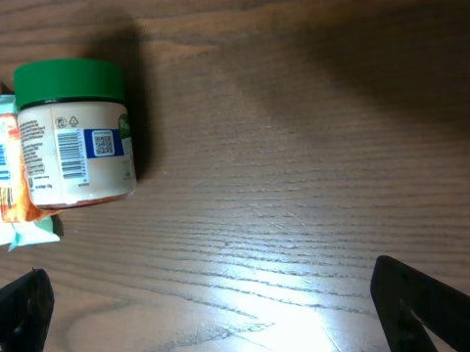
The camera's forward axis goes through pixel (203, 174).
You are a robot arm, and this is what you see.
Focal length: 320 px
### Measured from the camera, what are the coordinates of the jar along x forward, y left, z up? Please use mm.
(180, 74, 32)

